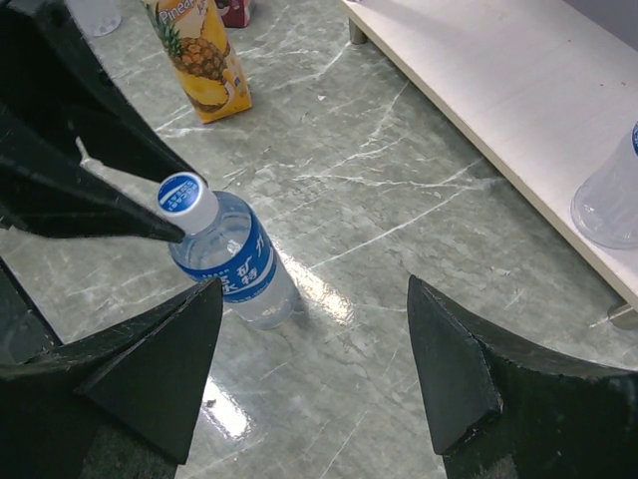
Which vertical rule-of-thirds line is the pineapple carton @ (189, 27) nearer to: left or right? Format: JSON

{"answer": "left"}

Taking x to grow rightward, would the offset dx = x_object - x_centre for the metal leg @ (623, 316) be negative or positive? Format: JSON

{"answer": "positive"}

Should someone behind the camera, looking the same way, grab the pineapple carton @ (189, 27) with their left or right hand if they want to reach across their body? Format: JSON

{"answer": "right"}

